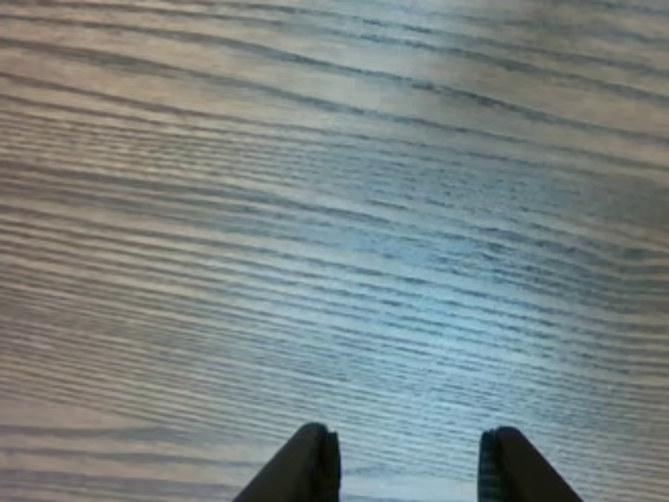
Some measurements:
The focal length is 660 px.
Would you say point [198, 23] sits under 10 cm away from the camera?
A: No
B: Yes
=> A: No
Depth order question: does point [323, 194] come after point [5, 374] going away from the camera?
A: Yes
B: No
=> B: No
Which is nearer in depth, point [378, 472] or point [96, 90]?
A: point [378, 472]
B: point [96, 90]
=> B: point [96, 90]
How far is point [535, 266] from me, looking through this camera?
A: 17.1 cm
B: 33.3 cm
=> A: 17.1 cm
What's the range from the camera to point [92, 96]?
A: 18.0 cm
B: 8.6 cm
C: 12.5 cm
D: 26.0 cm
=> A: 18.0 cm
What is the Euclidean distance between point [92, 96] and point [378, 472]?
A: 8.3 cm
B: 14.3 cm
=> B: 14.3 cm
